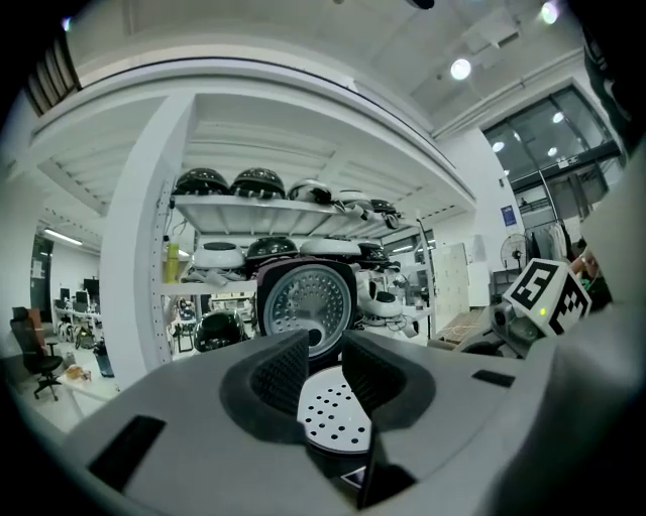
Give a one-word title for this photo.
Workshop
is the lid seen at [305, 302] nearer to camera compared to the point at [428, 208]
Reply YES or NO.
YES
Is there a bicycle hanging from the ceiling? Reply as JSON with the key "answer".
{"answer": "no"}
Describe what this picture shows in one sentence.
A wide-angle view from a gripper shows an indoor workspace with white shelves full of rounded black and white appliances, an office chair on the left and a cube with black-and-white markers on the right.
How distant is the lid seen at [305, 302] from the point at [364, 238]? Answer in a sentence.
distance from the point at [364, 238] to the lid seen at [305, 302] is roughly 1.534 meters
